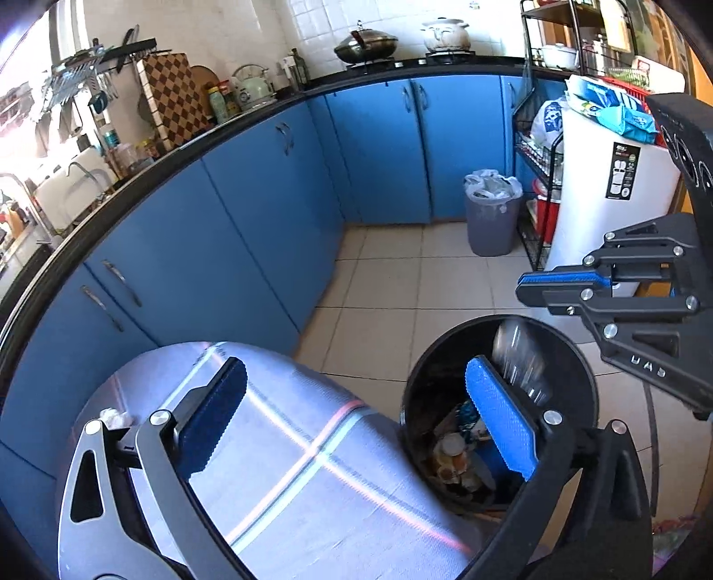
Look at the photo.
1. I'm wondering how far the tiled floor located at <401, 290> is from the spot at pixel <319, 369>. Measure in centimeters.
44.8 centimeters
2. Let me check the distance from the plastic liner located at <493, 214> to the black trash bin located at <575, 353>. Measure in centimeters.
85.0 centimeters
3. Depth of the plastic liner located at <493, 214> from the viewer? Measure in centimeters.
94.7 centimeters
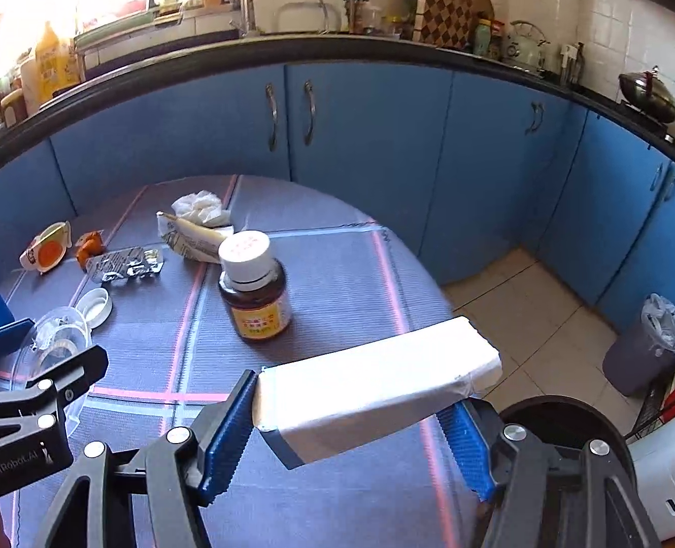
4. I'm wondering how far the spot at pixel <148, 410> is from the long white carton located at <377, 387>. Measure in centimeters.
16.3 centimeters
5. Let me check the distance from the dark round bin located at <565, 435> to the spot at pixel <558, 123>. Measure in centimeters.
109.2 centimeters
6. Depth of the dark round bin located at <565, 435> from the viewer? Measure in centimeters.
24.1 centimeters
